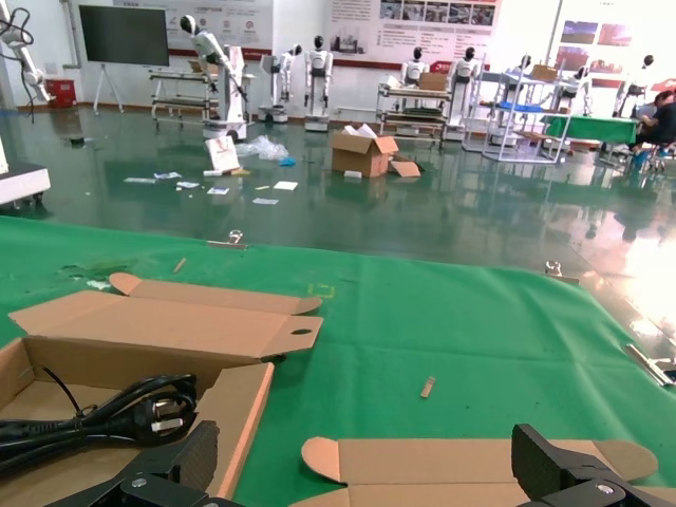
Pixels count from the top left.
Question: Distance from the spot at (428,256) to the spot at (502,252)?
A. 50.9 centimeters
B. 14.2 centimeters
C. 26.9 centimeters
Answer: A. 50.9 centimeters

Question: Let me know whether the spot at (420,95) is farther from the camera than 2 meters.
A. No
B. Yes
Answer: B. Yes

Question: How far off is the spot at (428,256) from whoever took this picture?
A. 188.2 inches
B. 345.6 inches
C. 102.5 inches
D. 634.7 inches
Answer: C. 102.5 inches

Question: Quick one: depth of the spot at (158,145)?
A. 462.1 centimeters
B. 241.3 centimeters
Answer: A. 462.1 centimeters

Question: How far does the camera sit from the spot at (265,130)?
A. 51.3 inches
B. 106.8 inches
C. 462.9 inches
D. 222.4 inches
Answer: D. 222.4 inches

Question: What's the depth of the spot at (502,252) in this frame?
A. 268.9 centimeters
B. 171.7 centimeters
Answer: A. 268.9 centimeters

